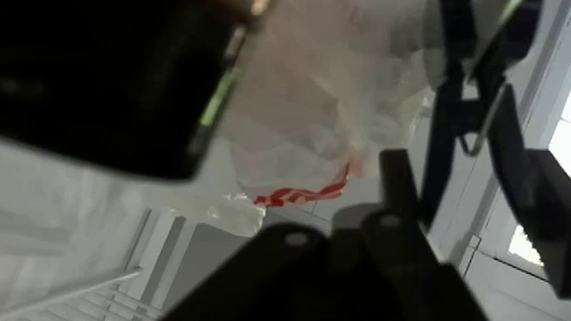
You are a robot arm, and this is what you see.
Check which of the point at (224, 39) and the point at (303, 120) is farther from the camera. Answer in JSON.
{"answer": "point at (303, 120)"}
What's the depth to the point at (265, 163), in mm? A rough figure will do. Answer in JSON.
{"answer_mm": 196}
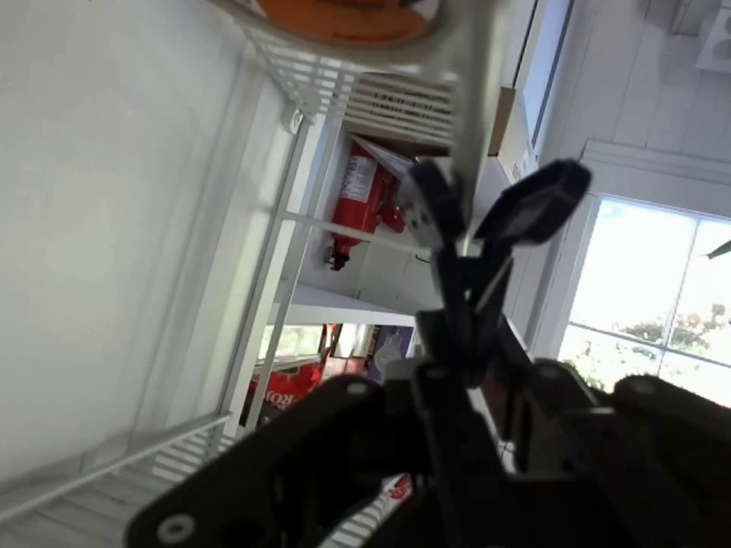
Check which of the point at (244, 452) and the point at (517, 40) is farther from the camera. Answer in JSON.
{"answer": "point at (517, 40)"}
What's the depth to the point at (385, 157), in mm? A rough figure will do. Answer in JSON.
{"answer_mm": 995}
